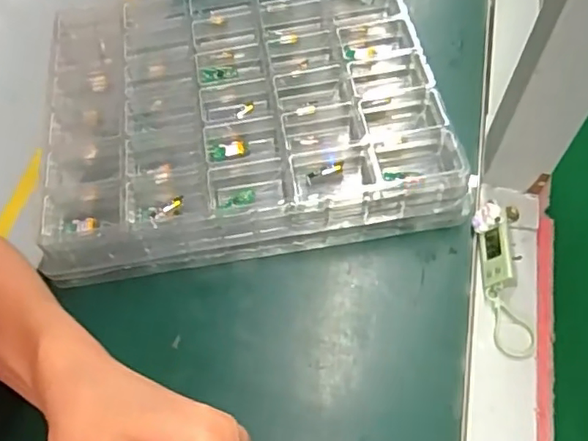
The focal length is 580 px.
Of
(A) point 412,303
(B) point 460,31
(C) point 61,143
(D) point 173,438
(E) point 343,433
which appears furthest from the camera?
(B) point 460,31

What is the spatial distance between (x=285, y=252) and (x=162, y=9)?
24.6cm

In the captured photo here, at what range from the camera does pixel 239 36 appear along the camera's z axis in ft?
1.567

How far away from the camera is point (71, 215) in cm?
41.6

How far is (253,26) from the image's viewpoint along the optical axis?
48.4 centimetres

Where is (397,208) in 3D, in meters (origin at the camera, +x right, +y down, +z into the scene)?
(0.071, -0.009, 0.409)

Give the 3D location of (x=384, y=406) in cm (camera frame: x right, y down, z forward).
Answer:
(5.4, 11.2, 36.6)

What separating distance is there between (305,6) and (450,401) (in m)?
0.323

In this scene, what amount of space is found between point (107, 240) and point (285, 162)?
13.2 cm

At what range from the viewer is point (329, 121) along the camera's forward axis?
0.433 meters

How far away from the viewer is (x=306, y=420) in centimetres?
36.1

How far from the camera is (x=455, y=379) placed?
37.2cm

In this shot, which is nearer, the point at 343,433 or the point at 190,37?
the point at 343,433

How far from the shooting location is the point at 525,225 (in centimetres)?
42.4

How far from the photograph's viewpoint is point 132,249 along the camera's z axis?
390mm

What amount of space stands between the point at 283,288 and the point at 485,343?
133 millimetres

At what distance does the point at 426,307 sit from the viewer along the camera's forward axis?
15.54 inches

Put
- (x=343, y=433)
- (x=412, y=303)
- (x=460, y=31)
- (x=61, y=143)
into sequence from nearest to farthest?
(x=343, y=433)
(x=412, y=303)
(x=61, y=143)
(x=460, y=31)

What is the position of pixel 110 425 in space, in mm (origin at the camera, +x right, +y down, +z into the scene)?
(-67, 74, 212)

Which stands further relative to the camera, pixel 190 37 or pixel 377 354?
pixel 190 37

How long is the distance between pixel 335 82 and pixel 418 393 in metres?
0.231

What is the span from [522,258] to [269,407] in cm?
19.8

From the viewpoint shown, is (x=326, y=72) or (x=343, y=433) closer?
(x=343, y=433)
